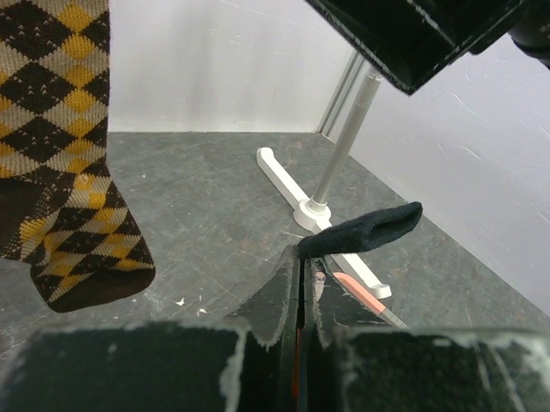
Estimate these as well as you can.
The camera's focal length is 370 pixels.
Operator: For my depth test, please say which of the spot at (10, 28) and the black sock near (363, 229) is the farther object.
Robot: The more distant is the spot at (10, 28).
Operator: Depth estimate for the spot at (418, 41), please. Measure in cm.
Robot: The depth is 12.9 cm.
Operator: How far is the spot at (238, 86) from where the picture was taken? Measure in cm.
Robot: It's roughly 76.4 cm from the lens.
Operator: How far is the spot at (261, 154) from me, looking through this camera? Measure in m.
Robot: Looks like 0.711 m.
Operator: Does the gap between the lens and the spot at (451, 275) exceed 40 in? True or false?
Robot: false
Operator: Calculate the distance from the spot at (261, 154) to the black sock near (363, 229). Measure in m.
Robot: Somewhere around 0.596 m.
